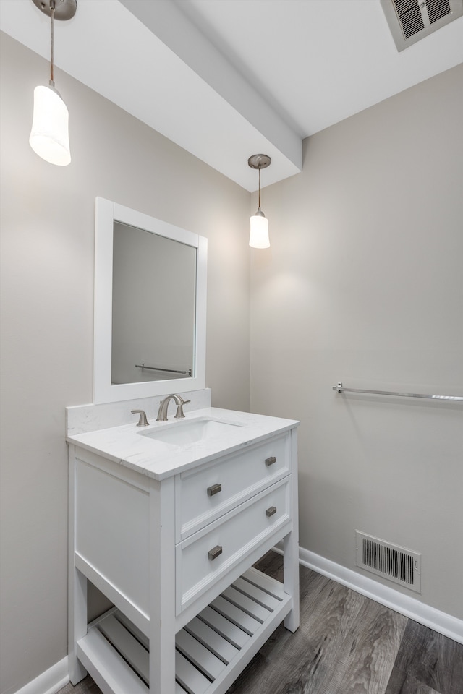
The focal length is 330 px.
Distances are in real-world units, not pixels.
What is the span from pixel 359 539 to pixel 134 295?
63.6 inches

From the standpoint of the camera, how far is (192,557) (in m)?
0.99

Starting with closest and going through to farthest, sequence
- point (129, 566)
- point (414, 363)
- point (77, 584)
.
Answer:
1. point (129, 566)
2. point (77, 584)
3. point (414, 363)

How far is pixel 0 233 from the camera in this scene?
108 centimetres

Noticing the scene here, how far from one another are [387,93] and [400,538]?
6.83ft

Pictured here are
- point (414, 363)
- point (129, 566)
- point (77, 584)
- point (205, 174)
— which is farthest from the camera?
point (205, 174)

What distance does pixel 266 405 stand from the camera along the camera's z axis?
2070 millimetres

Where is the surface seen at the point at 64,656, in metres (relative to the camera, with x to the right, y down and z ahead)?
(-0.61, 1.13, 1.21)

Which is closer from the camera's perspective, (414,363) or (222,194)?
(414,363)

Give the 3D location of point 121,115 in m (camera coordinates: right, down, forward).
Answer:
(-0.47, -0.99, 1.42)

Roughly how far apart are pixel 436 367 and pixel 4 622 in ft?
6.05

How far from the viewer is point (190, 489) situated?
99 centimetres

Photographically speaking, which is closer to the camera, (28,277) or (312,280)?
(28,277)

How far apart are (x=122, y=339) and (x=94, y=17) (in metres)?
1.07

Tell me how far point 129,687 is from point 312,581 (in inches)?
40.3

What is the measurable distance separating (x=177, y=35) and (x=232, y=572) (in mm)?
1878

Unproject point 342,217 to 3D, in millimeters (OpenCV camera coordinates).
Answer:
(585, -680, 1748)

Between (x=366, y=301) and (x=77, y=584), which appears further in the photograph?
(x=366, y=301)

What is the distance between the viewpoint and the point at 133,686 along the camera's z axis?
1.04m

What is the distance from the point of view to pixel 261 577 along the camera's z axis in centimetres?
156

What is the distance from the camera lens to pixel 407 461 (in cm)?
152

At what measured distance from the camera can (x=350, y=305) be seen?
1.71 meters

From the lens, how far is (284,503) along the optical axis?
1.41m
